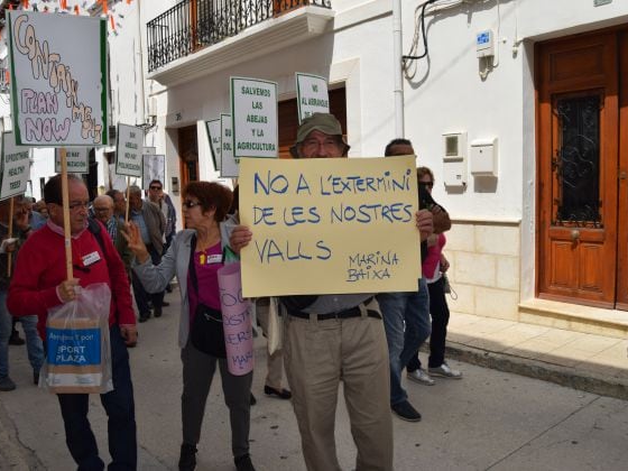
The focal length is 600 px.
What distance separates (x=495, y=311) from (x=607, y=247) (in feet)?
4.35

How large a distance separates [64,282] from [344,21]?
6459 mm

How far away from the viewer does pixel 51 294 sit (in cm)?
294

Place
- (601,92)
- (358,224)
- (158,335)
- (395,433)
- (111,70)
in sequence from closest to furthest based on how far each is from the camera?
1. (358,224)
2. (395,433)
3. (601,92)
4. (158,335)
5. (111,70)

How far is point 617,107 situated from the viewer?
5.78m

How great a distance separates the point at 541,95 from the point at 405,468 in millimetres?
4437

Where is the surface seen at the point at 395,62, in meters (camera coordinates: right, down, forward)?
(1.01, -2.14, 7.45)

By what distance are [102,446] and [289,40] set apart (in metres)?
6.87

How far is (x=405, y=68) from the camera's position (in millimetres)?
7453

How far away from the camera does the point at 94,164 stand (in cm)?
1664

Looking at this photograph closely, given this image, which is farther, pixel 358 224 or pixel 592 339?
pixel 592 339

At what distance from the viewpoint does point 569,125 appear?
6.23m

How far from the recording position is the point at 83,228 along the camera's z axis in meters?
3.18

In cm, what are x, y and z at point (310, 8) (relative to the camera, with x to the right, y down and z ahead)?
(-5, -312, 828)

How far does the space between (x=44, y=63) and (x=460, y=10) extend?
4.96 meters

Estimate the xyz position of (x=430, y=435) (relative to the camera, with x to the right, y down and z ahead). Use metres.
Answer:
(0.76, 1.31, 3.95)

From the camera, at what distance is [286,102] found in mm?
10105

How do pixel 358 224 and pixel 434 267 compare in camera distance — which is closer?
pixel 358 224

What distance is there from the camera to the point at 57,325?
292cm

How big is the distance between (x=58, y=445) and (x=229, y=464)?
49.9 inches

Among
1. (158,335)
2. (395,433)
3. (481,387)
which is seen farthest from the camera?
(158,335)

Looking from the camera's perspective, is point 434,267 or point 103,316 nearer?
point 103,316

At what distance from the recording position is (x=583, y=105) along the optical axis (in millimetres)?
6081
